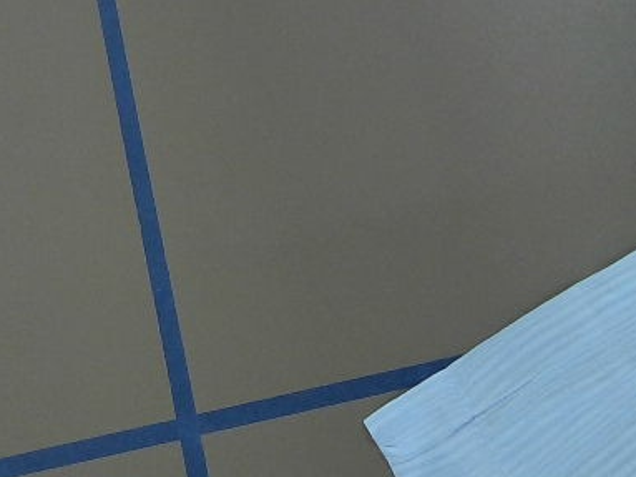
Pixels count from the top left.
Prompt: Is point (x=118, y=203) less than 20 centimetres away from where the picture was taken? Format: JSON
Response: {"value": false}

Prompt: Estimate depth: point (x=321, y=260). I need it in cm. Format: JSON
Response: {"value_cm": 39.1}

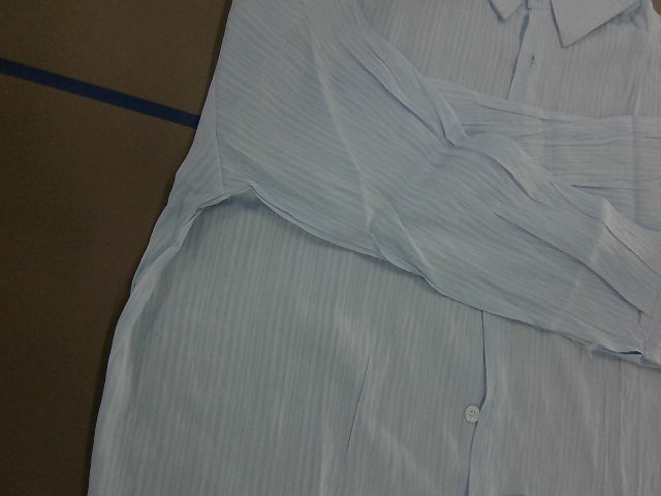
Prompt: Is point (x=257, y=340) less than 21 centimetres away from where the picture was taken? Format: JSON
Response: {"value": false}

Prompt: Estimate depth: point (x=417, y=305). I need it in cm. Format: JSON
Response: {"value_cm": 36.1}

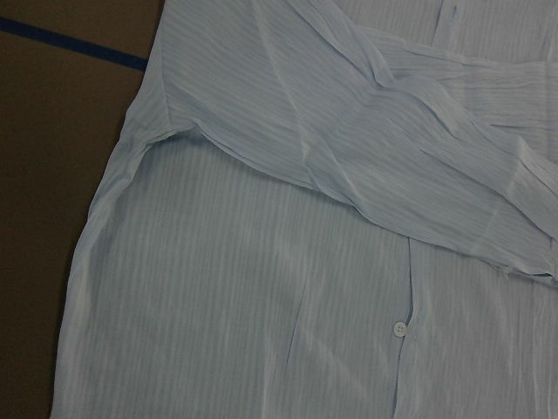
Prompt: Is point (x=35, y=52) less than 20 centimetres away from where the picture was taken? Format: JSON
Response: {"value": false}

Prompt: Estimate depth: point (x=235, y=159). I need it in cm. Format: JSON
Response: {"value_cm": 31.9}

